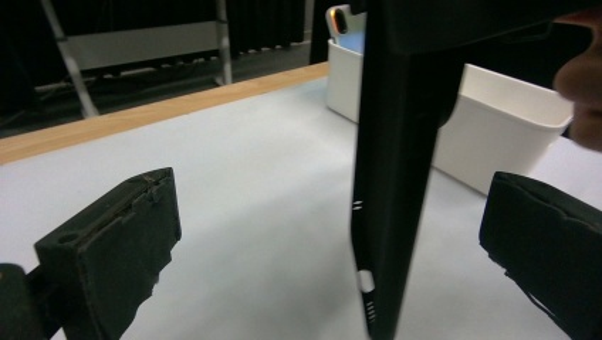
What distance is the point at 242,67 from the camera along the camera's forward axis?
2.239 m

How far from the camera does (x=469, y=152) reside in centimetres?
31.5

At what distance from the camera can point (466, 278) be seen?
9.72 inches

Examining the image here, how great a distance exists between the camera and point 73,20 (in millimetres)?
1426

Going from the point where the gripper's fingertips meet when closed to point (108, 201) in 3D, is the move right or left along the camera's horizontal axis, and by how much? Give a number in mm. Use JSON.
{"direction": "left", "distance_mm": 53}

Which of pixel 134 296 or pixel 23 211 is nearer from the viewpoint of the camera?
pixel 134 296

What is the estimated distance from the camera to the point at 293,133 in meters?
0.400

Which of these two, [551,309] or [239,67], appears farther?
[239,67]

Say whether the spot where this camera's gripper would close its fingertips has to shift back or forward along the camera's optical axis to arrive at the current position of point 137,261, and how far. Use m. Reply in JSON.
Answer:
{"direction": "back", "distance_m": 0.044}

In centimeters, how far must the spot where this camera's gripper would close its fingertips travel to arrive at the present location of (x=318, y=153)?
25.6

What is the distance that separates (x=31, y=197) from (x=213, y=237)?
178 mm

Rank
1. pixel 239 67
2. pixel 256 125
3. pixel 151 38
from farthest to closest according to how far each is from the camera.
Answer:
pixel 239 67 > pixel 151 38 > pixel 256 125

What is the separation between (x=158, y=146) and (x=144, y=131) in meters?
0.042

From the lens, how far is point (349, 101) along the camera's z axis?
16.23 inches

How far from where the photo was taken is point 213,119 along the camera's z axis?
0.415 m

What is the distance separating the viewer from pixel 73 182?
302 millimetres

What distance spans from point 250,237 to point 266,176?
8.2 cm

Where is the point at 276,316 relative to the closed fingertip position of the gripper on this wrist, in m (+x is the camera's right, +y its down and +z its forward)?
(-0.027, 0.094, 0.099)

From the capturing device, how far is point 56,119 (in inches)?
59.85

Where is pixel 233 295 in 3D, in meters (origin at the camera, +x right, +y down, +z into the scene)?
(-0.049, 0.090, 0.222)

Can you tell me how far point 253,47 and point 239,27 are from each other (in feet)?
0.654

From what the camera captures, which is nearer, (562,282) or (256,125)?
(562,282)

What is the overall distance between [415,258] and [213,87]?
189.7 centimetres

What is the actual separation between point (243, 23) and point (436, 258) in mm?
2341

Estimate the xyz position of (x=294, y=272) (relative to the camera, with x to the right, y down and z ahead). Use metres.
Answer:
(-0.005, 0.080, 0.240)

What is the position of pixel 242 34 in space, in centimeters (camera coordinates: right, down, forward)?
(-43.8, -100.9, 227.6)

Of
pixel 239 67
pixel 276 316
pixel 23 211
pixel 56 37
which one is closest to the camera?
pixel 276 316
